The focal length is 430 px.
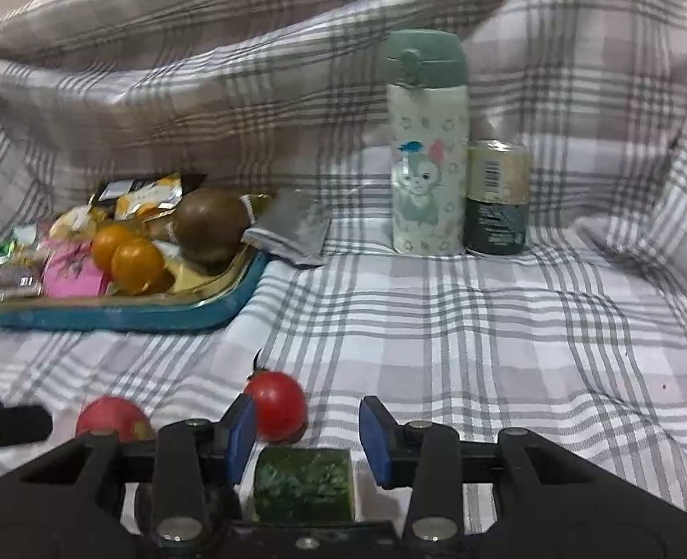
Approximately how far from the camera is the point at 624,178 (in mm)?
322

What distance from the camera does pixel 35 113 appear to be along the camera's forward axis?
39.0 cm

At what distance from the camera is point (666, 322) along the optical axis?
254 mm

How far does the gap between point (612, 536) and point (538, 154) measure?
0.364 meters

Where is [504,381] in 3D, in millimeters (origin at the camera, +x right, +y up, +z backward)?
(92, -57, -230)

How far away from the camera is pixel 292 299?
12.03 inches

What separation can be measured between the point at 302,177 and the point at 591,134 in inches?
11.22

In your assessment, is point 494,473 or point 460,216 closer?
point 494,473

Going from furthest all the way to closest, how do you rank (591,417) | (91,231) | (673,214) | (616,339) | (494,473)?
(91,231), (673,214), (616,339), (591,417), (494,473)

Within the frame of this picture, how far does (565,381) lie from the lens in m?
0.224

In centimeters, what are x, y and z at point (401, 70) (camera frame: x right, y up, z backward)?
(4.3, 15.0, -28.7)

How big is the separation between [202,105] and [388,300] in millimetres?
253

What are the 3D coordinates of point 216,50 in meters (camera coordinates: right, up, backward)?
(-0.121, 0.227, -0.373)

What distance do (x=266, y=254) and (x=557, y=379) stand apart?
23.4 cm

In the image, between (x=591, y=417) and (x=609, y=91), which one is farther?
(x=609, y=91)

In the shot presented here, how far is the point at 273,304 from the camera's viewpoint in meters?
0.294

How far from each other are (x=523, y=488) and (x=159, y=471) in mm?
65

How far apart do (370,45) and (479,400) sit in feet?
0.983

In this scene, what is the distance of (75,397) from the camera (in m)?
0.232

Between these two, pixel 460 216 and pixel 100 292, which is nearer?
pixel 100 292

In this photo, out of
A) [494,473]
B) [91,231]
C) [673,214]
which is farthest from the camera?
[91,231]

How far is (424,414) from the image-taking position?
21.6 cm

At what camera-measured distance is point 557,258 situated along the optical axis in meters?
0.338
